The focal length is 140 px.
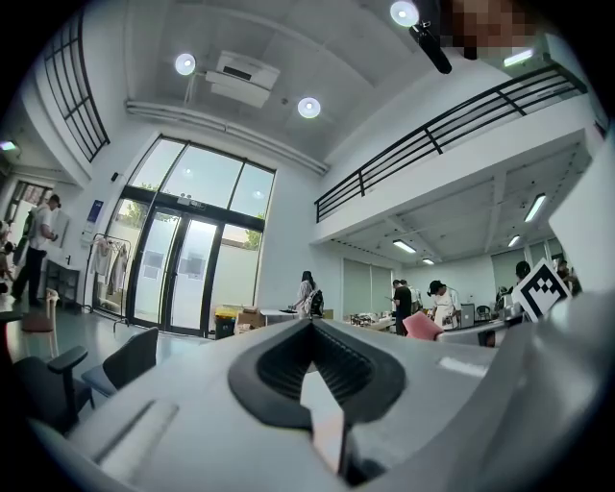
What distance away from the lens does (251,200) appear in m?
3.29

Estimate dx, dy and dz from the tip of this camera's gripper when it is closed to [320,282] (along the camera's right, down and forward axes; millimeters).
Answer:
(270, 794, 3380)

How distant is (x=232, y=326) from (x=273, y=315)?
79.6 centimetres

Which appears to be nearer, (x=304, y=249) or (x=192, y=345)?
(x=192, y=345)

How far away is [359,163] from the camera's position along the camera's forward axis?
9.473 ft

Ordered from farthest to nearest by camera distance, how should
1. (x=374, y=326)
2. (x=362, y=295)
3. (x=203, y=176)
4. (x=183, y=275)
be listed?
(x=362, y=295)
(x=374, y=326)
(x=203, y=176)
(x=183, y=275)

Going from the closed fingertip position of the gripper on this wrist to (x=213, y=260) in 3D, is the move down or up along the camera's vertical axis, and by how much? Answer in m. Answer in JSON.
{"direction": "down", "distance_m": 0.195}

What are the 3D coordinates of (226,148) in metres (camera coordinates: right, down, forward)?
(-2.120, -2.569, 2.996)

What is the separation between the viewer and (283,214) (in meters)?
3.39

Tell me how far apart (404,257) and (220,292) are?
19.344 feet

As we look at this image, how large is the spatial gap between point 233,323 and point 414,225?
13.310ft

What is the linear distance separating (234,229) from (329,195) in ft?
7.95

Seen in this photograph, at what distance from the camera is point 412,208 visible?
2197 mm

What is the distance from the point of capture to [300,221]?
3.58 metres

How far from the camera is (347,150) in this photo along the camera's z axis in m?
3.36

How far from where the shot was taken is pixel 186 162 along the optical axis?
2.54 m

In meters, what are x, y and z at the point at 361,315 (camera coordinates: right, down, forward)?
(1.557, 1.992, 3.938)

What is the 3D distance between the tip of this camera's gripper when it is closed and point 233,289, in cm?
308.0

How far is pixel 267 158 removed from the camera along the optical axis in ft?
11.10

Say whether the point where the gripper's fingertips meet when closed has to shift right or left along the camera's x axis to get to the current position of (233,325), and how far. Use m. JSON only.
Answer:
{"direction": "left", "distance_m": 1.345}

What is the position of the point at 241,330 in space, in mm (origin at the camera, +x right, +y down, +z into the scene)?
(-996, 1209, 1873)

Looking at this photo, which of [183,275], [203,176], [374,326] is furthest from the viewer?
[374,326]

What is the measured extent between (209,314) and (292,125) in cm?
515.8

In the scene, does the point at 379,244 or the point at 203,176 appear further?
the point at 379,244

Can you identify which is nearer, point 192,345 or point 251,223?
point 192,345

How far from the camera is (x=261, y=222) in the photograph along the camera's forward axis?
10.767 feet

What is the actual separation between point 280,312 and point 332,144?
440.1cm
